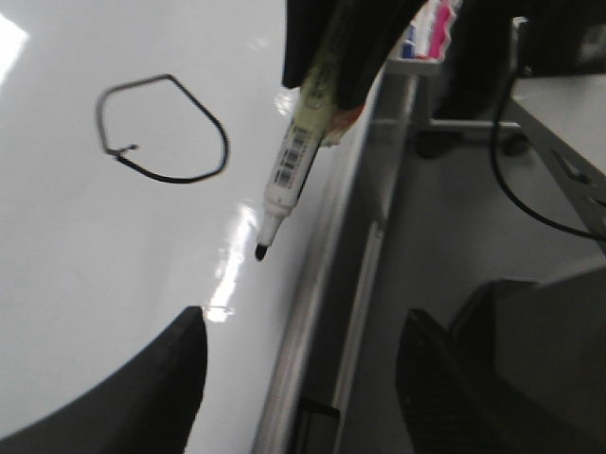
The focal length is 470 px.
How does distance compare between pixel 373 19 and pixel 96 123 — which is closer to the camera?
pixel 373 19

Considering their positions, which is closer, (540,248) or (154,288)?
(154,288)

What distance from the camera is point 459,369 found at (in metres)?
0.09

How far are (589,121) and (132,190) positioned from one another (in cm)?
41.1

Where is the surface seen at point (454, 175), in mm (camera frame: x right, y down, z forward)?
(442, -96, 1376)

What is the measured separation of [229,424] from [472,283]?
107.8 cm

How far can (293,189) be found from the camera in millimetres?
183

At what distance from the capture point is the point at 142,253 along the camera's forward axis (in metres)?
0.27

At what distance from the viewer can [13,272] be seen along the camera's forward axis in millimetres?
237

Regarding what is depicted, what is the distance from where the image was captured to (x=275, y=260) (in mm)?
295

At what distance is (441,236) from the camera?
1297 mm

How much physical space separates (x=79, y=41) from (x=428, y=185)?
1.20 metres

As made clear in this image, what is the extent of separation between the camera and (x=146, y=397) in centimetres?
7.3

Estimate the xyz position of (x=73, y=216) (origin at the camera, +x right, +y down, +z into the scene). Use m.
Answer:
(-0.126, 0.004, 0.257)

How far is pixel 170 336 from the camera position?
9.3 cm

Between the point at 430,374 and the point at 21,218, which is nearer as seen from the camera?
the point at 430,374

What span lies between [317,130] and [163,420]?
0.12m
